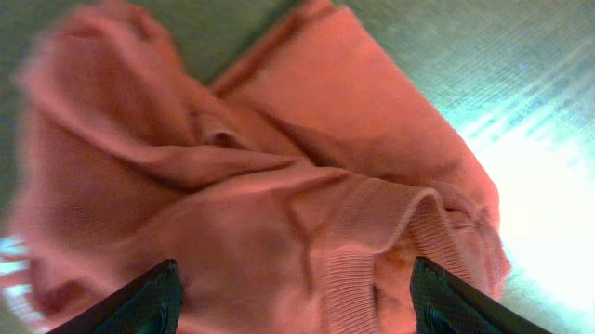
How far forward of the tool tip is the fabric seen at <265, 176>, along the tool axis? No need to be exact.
4 centimeters

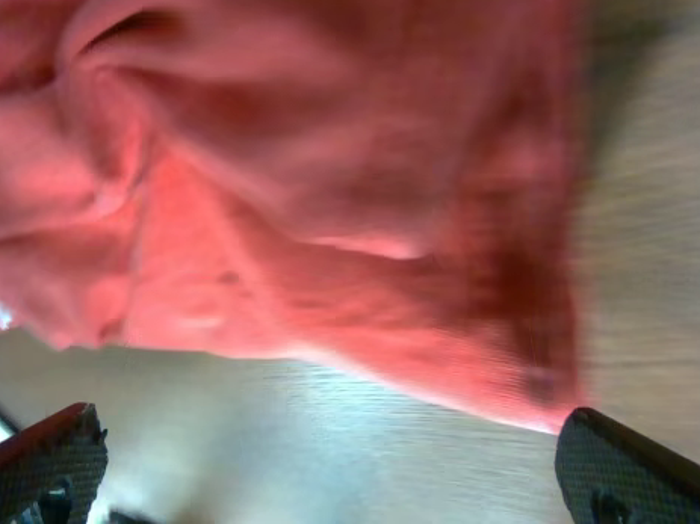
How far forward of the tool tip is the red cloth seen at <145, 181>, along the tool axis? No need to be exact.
8 centimeters

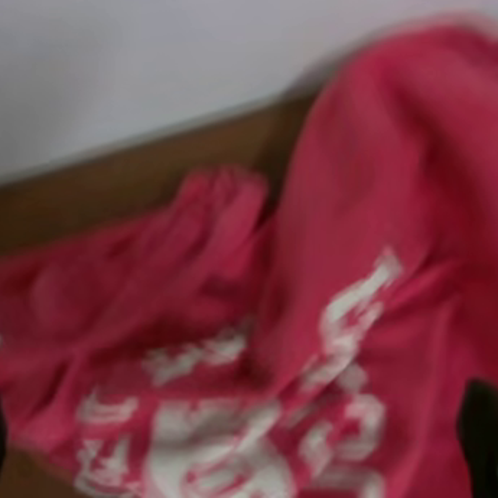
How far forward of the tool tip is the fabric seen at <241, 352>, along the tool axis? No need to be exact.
12 centimeters

